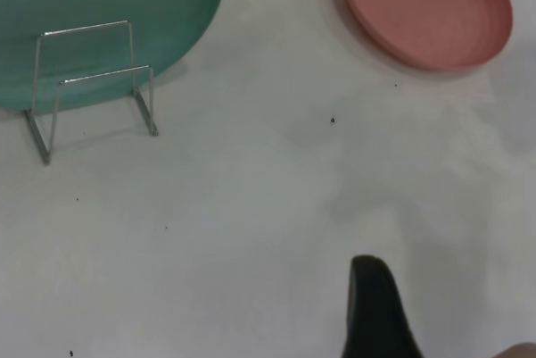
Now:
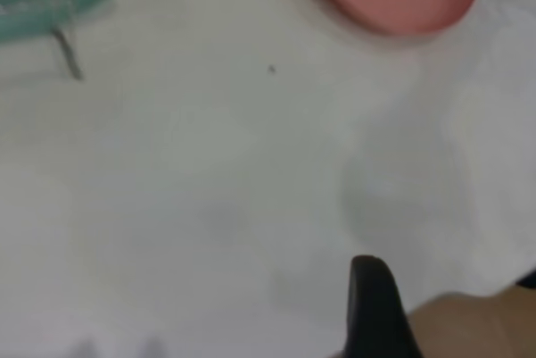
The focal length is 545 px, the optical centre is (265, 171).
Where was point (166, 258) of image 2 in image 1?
[233, 305]
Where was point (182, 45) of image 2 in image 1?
[248, 101]
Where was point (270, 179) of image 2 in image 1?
[333, 228]
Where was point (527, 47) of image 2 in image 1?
out of view
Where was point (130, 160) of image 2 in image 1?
[200, 210]
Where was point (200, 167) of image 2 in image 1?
[265, 216]
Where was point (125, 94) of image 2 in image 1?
[196, 148]
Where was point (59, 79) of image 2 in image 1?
[137, 137]
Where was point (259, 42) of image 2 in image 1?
[321, 96]
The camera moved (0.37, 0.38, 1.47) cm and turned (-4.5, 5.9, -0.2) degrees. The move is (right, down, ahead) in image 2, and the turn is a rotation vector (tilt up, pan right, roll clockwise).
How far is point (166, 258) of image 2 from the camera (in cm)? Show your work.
In image 1: (233, 305)
Lens distortion: small
Corrected for the turn = (233, 305) rotated by (4.5, -5.9, 0.2) degrees = (177, 261)
Parallax in x = 177 - 166 = 11 px
Pixels from centre = 177 - 265 = -88 px
Depth = (focal length * move right - pixels from centre * move ahead) / parallax = (545 * 0.37 - (-88) * 1.47) / 11 = (201.65 - (-129.36)) / 11 = 331.01 / 11 = 30.1 cm
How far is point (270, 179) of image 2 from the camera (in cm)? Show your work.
In image 1: (333, 228)
Lens distortion: small
Corrected for the turn = (333, 228) rotated by (4.5, -5.9, 0.2) degrees = (276, 185)
Parallax in x = 276 - 270 = 6 px, too small to triangulate
Depth ~ 34.0 cm
